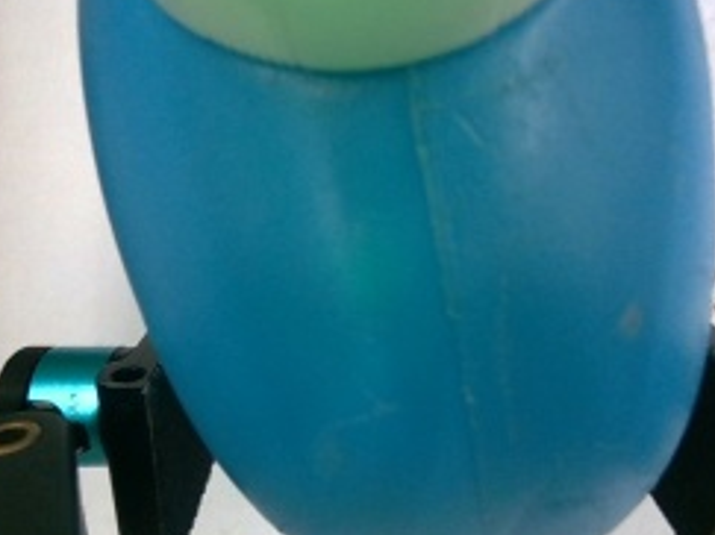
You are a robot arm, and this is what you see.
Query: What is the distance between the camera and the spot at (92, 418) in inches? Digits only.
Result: 2.9
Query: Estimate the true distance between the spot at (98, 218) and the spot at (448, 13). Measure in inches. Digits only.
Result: 8.1
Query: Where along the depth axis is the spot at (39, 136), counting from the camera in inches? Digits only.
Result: 9.3
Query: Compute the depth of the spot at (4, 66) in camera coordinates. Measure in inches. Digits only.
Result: 9.7
